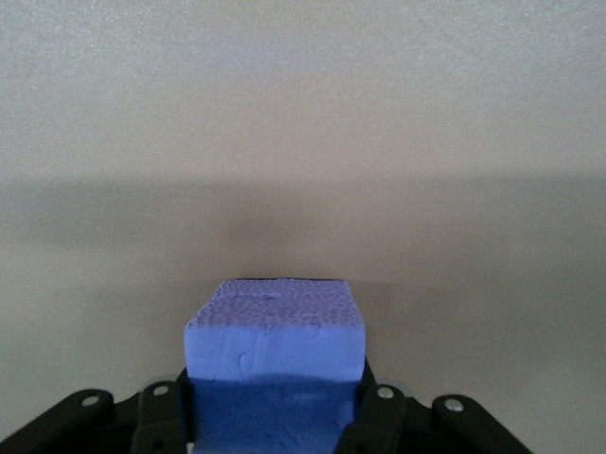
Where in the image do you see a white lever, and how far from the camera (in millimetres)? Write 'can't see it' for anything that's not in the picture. can't see it
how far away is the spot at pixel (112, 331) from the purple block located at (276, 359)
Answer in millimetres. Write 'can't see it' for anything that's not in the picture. Around 111mm.
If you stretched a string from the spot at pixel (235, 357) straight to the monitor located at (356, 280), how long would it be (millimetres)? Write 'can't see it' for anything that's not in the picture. can't see it
